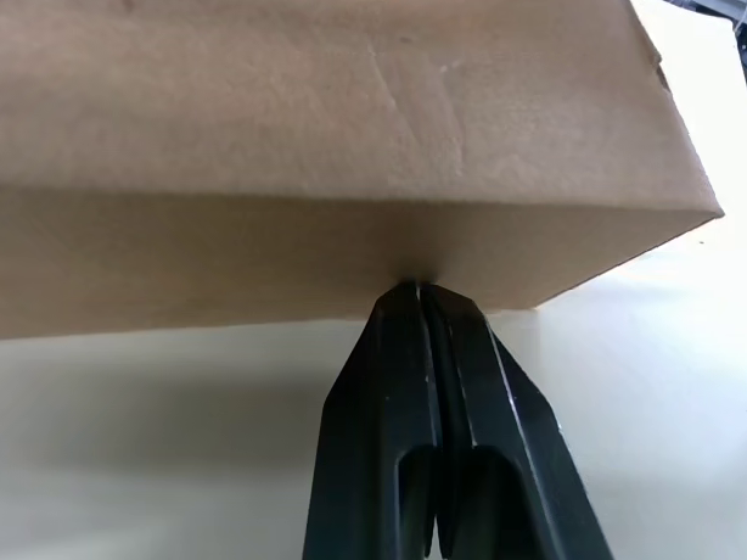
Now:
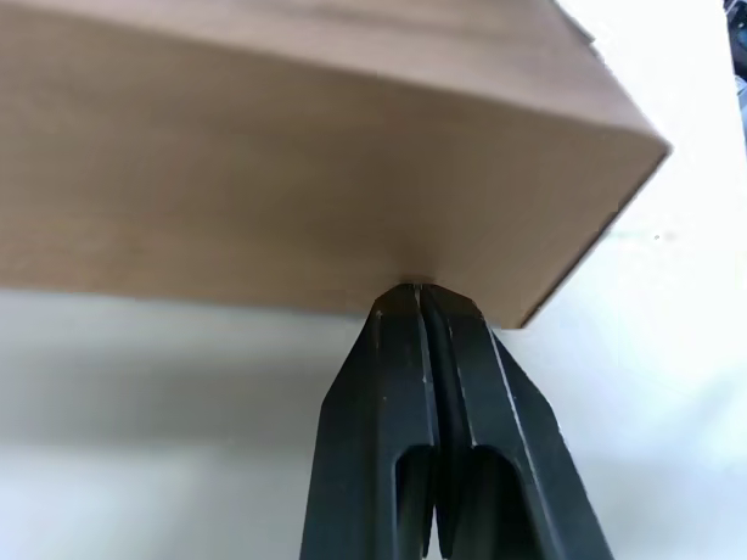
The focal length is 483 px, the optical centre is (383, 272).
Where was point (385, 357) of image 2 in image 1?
on the gripper
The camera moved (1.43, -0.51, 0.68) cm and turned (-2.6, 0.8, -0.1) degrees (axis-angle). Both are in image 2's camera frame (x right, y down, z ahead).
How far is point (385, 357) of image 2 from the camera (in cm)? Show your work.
In image 1: it moves with the camera, so can't triangulate
Depth by eye ≈ 6.6 cm
